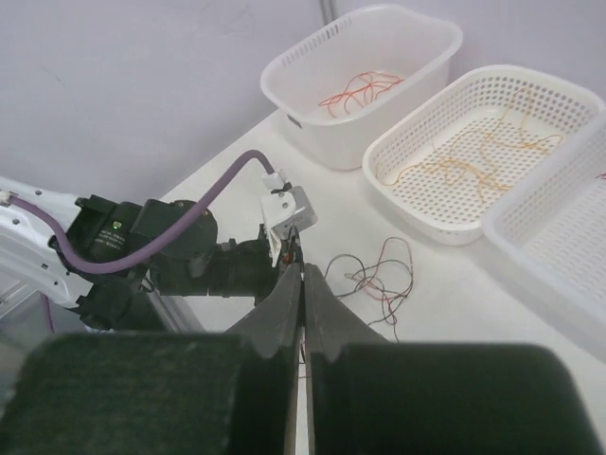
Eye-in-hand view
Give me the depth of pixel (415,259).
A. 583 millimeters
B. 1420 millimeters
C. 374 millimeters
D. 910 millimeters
A. 583 millimeters
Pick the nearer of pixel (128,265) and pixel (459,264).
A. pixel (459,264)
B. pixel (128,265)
B. pixel (128,265)
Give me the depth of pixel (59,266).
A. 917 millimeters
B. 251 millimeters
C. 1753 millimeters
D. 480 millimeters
D. 480 millimeters
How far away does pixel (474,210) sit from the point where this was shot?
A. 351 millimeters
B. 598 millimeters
B. 598 millimeters
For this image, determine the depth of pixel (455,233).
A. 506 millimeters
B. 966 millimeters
A. 506 millimeters
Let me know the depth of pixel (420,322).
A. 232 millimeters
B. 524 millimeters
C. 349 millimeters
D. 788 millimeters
B. 524 millimeters
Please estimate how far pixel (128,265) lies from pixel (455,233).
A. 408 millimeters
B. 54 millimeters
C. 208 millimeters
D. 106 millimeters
A. 408 millimeters
